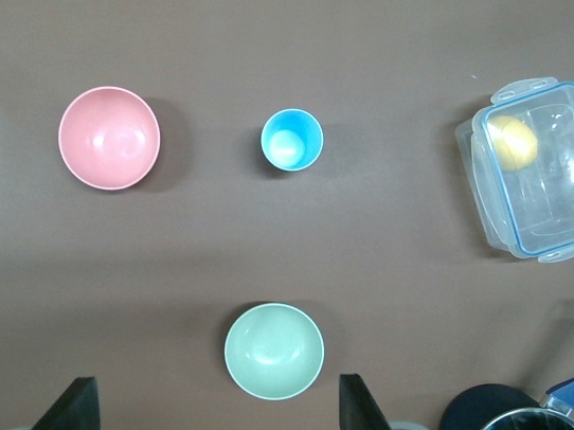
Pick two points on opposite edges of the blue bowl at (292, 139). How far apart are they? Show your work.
Actual size ≈ 8.4 cm
Edges: (291, 109), (291, 171)
Apparent size = 171 − 109 = 62 px
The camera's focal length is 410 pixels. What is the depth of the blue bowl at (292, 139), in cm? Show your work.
Distance from the camera = focal length × actual size ÷ apparent size = 410 × 8.4 ÷ 62 = 55.5 cm
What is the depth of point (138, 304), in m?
0.60
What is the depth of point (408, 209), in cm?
58.9
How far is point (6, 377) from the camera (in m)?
0.61
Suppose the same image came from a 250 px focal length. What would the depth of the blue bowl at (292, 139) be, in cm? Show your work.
Distance from the camera = focal length × actual size ÷ apparent size = 250 × 8.4 ÷ 62 = 33.9 cm
